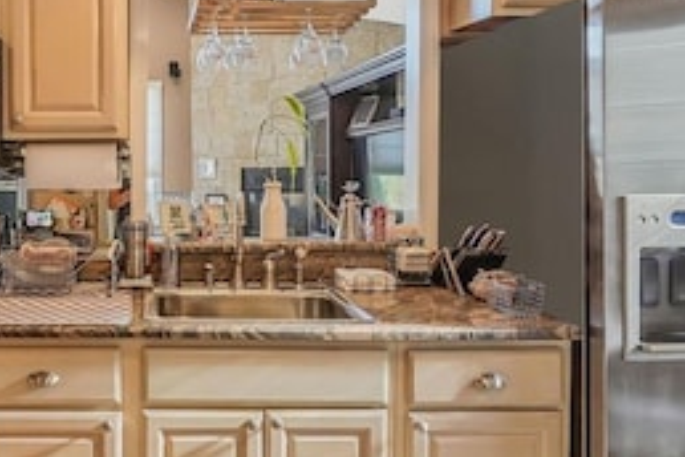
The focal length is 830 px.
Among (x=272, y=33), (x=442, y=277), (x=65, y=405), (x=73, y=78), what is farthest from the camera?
(x=272, y=33)

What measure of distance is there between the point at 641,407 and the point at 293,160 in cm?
176

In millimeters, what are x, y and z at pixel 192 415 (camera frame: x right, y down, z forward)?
(-405, 496, 2211)

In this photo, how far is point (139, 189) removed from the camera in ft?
9.45

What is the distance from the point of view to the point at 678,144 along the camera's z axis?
7.59 ft

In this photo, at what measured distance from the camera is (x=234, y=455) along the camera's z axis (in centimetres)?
225

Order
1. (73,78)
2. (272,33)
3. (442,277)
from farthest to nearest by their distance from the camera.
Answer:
1. (272,33)
2. (442,277)
3. (73,78)

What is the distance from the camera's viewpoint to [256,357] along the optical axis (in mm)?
2230

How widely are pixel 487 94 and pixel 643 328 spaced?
89 cm

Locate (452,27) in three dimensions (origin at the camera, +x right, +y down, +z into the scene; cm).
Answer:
(37, -72, 309)

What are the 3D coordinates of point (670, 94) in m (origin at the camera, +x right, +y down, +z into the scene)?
(0.79, -0.34, 2.30)

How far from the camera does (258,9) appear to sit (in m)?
3.27

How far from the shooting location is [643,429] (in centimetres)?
238

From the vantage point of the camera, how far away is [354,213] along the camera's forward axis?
10.1 ft

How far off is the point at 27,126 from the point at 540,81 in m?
1.55

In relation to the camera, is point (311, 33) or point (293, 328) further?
point (311, 33)

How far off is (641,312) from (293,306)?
103cm

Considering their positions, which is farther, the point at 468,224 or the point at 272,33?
the point at 272,33

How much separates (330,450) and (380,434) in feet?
0.46

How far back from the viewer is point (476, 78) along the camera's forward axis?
116 inches

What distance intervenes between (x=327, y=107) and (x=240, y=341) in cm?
202

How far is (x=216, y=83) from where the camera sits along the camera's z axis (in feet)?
13.2

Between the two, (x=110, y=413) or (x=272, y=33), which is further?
(x=272, y=33)
